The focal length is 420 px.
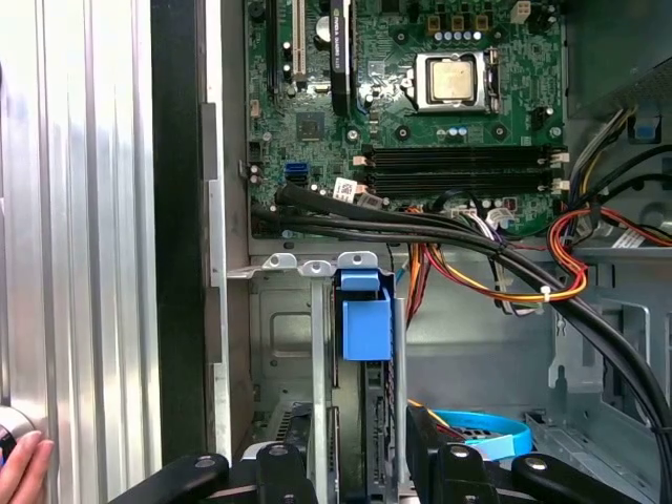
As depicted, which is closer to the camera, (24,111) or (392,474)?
(392,474)

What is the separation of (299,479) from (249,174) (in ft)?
0.840

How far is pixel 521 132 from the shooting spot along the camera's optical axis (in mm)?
320

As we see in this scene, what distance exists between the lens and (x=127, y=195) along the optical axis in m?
0.340

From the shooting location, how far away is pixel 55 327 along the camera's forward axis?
1.124 ft

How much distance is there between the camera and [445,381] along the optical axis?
339 millimetres

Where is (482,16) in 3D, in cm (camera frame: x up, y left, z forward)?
(18.3, -11.1, 31.3)

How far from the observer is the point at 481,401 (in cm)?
34.0

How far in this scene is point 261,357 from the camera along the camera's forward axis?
336mm

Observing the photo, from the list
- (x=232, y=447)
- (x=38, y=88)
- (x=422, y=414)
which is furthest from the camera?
(x=38, y=88)

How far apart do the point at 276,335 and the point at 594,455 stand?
0.240 metres

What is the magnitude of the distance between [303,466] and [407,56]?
0.306 metres

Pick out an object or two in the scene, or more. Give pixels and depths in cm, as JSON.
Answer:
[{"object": "green motherboard", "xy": [400, 93], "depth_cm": 31.9}]

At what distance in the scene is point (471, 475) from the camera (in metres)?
0.097

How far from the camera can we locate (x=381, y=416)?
0.615 ft

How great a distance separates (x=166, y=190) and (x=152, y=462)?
0.283 metres

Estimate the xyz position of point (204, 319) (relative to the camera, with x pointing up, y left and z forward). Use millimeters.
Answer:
(-25, 53, 167)

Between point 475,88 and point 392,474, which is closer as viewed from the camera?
point 392,474
